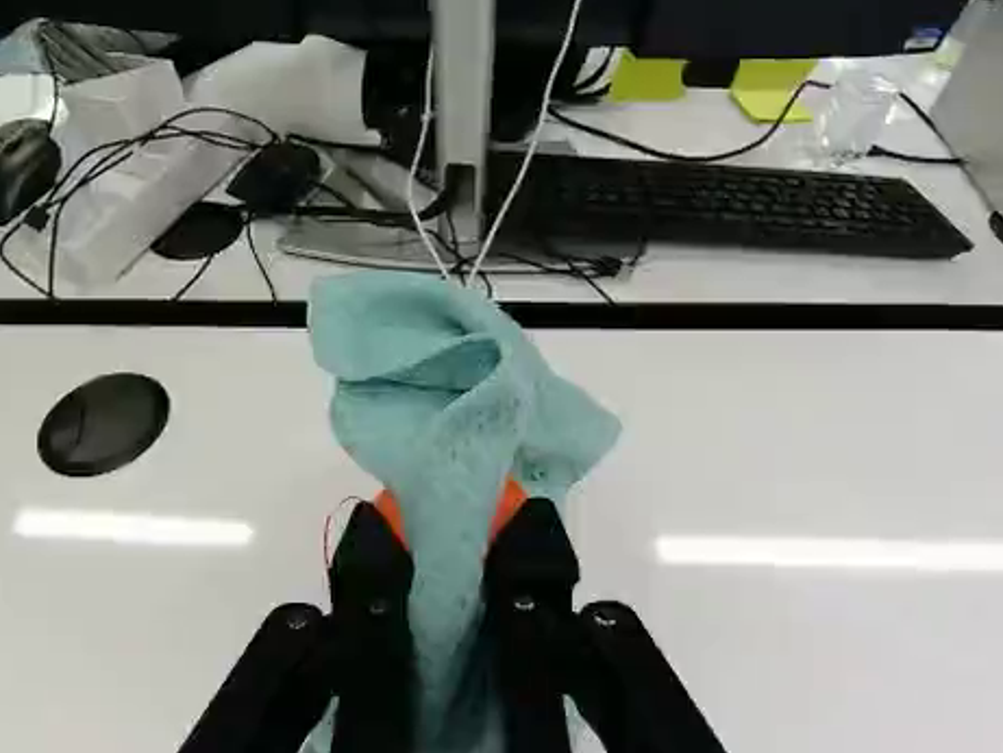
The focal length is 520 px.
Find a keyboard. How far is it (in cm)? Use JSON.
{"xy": [732, 210], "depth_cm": 47.5}
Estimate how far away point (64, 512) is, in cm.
33.4
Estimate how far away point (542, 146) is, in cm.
56.8
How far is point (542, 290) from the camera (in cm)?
45.4
